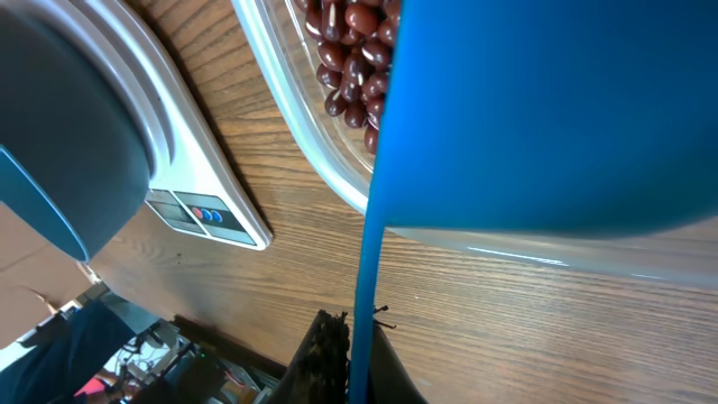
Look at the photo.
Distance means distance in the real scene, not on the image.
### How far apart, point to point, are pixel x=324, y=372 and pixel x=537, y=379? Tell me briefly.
About 224 mm.

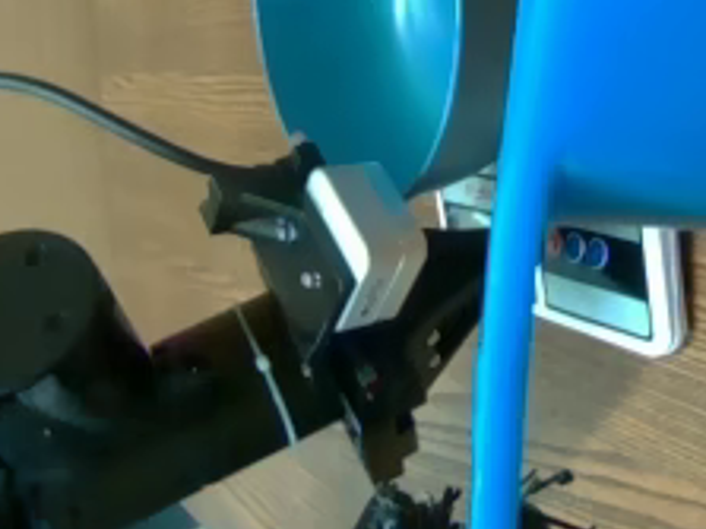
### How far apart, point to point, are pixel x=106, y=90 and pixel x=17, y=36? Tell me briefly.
About 106 mm.

